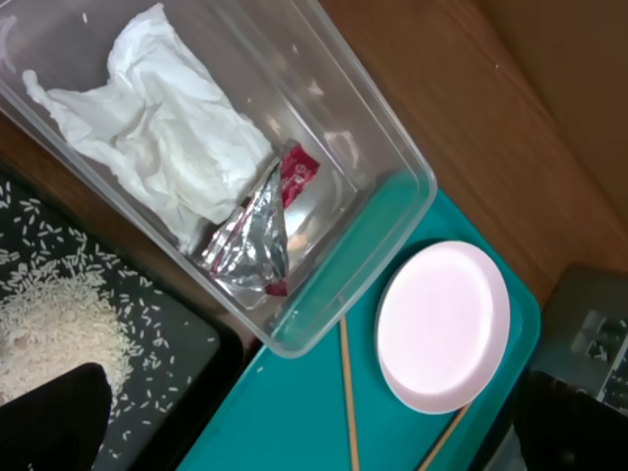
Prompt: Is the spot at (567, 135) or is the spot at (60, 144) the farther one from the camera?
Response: The spot at (567, 135).

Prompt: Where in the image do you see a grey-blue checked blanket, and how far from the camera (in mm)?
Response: Not found.

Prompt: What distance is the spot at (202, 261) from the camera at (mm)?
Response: 334 mm.

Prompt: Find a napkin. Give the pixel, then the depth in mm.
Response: (175, 124), 315 mm

